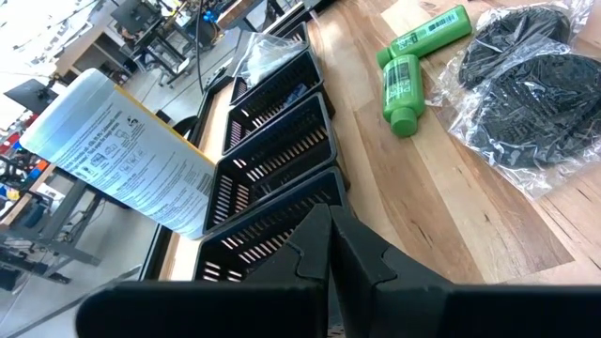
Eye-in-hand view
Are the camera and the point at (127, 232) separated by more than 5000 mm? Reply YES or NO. NO.
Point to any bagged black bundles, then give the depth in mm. (531, 80), 221 mm
